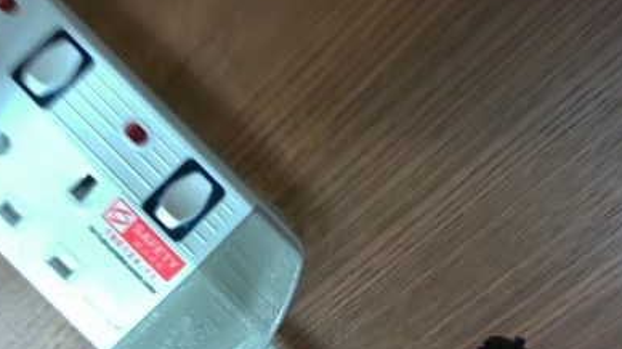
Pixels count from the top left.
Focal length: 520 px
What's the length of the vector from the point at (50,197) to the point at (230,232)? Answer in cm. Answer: About 5.4 centimetres.
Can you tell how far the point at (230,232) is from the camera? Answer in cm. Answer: About 15.0 centimetres.
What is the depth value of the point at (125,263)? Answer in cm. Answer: About 14.7 centimetres.
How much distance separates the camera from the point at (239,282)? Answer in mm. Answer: About 150 millimetres.
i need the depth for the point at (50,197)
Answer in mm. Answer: About 144 millimetres.
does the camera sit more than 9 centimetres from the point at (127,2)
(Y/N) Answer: Y.
